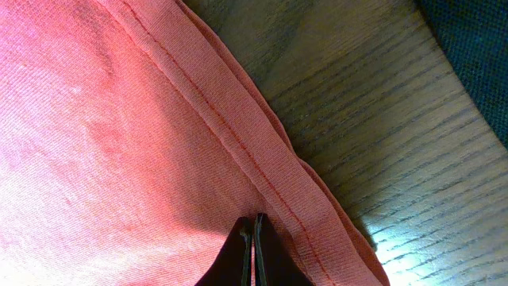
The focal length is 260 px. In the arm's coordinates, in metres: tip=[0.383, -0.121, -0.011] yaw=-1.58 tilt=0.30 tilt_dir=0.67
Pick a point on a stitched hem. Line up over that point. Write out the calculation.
Stitched hem: pixel (262, 179)
Going straight down, the gripper lands at: (251, 236)
Gap right in the picture ≈ 0.005 m
Gap up in the picture ≈ 0.024 m
Picture right, in the arm's axes = (cos(yaw), sin(yaw)) = (cos(-1.58), sin(-1.58)) = (-0.009, -1.000)
Picture up, in the arm's axes = (-sin(yaw), cos(yaw)) = (1.000, -0.009)
Move = gap right × picture right + gap up × picture up = 0.005 × (-0.009, -1.000) + 0.024 × (1.000, -0.009) = (0.024, -0.005) m
Goal = tip + move = (0.383, -0.121) + (0.024, -0.005) = (0.407, -0.126) m
Distance to move = √(0.024² + (-0.005)²) = 0.025 m
Lined up before moving (within 0.02 m)? 0.025 ≥ 0.02, so no
